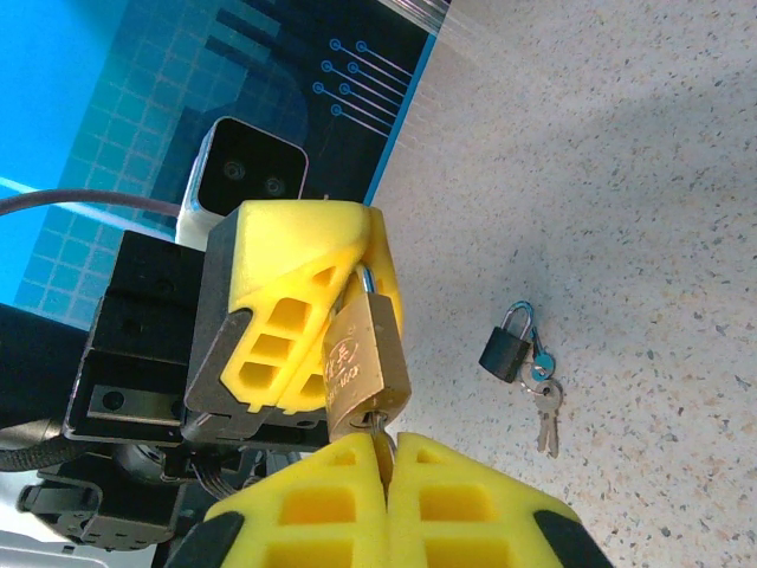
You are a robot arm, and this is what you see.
Measured horizontally, which is nearer the left border of the photo: the dark padlock near (505, 349) or the brass padlock near (367, 378)?
the brass padlock

Does a tool sliding straight from the brass padlock near (367, 378) to the key near (550, 399) move toward the image's left edge?
no

If I tell someone to run a cable straight from the camera to one object, which needs more cable, the brass padlock near (367, 378) or the dark padlock near (505, 349)?
the dark padlock

Would the key near (550, 399) need a longer hook than the brass padlock near (367, 378) to pull it in to the camera?
yes

